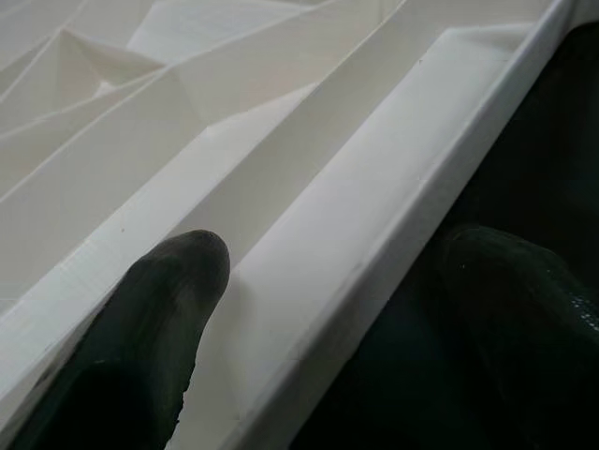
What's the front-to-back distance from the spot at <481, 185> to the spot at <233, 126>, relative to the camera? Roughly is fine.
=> 2in
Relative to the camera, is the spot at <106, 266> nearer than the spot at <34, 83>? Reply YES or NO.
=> YES
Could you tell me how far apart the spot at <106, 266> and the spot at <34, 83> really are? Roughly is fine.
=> 4in
